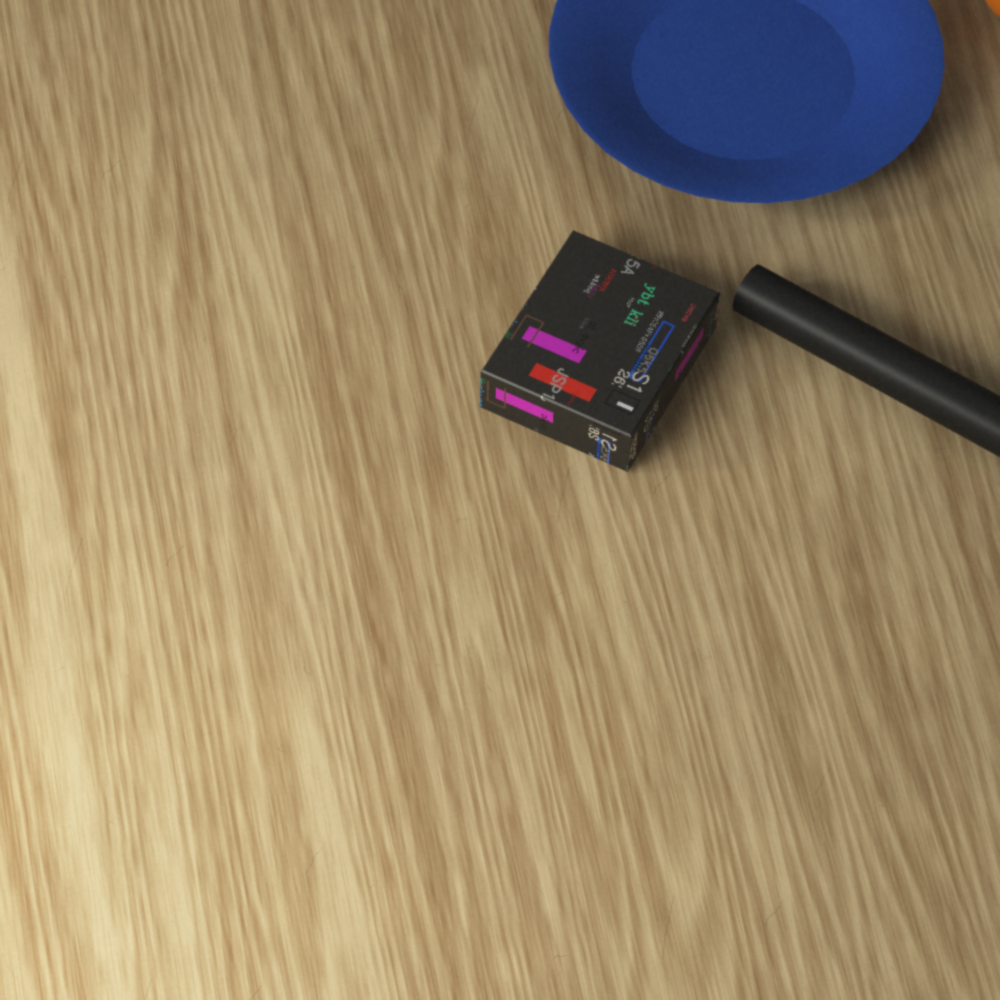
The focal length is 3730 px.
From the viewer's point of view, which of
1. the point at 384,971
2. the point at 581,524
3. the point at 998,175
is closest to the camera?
the point at 384,971

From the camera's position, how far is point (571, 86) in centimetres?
180.1

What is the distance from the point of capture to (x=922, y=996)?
155.8 centimetres

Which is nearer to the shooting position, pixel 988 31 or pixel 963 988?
pixel 963 988

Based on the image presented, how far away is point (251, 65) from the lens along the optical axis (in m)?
1.831

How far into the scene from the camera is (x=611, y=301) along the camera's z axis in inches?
67.66

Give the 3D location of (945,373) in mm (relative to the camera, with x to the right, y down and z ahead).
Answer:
(204, -58, 1705)

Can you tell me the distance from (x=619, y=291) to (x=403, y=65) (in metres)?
0.191

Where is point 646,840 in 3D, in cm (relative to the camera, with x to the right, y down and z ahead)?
(6.3, 14.6, 159.6)

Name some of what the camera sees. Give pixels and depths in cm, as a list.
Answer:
- box (599, 350): 170.3 cm

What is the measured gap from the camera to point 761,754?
1.621 meters

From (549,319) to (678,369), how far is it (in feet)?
0.208

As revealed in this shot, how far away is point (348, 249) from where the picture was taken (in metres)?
1.769

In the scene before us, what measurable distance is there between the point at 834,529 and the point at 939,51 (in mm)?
272

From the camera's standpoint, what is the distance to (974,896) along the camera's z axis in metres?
1.585

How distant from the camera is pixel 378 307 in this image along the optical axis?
1.750 m

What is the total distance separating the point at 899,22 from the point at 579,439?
11.60 inches

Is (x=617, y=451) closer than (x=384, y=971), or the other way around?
(x=384, y=971)
